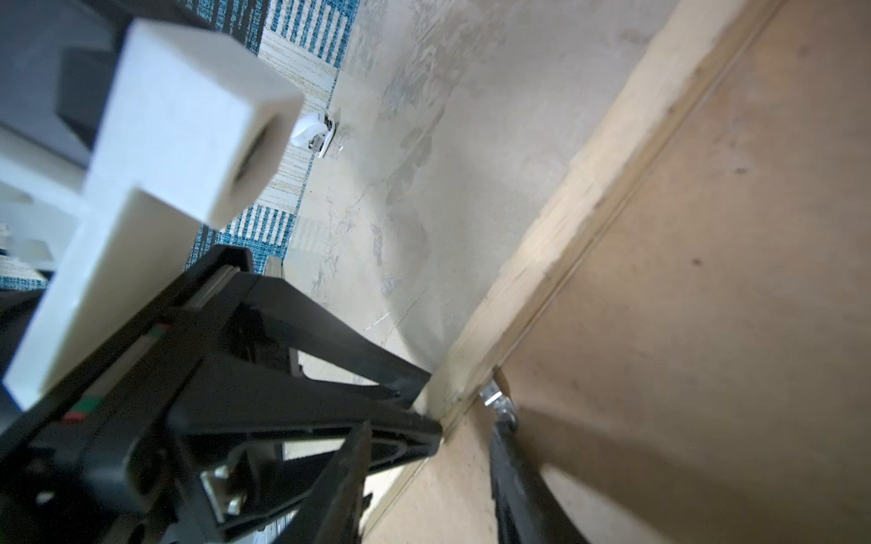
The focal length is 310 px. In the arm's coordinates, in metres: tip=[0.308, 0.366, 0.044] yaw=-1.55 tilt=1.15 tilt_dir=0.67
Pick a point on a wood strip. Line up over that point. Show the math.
Wood strip: pixel (709, 31)
Going straight down, the gripper lands at: (477, 436)
Offset right in the image ≈ 0.086 m
Offset up in the image ≈ 0.088 m
Image right, in the arm's axes = (cos(yaw), sin(yaw)) = (cos(-1.55), sin(-1.55)) = (0.021, -1.000)
Image up, in the arm's axes = (-sin(yaw), cos(yaw)) = (1.000, 0.021)
Move = offset right · image right + offset up · image up = 0.086 · (0.021, -1.000) + 0.088 · (1.000, 0.021) = (0.090, -0.084) m
Goal = tip + move = (0.308, 0.366) + (0.090, -0.084) = (0.398, 0.282) m
Distance to move = √(0.090² + (-0.084)²) = 0.123 m
Already lined up (within 0.02 m)? 0.123 ≥ 0.02, so no
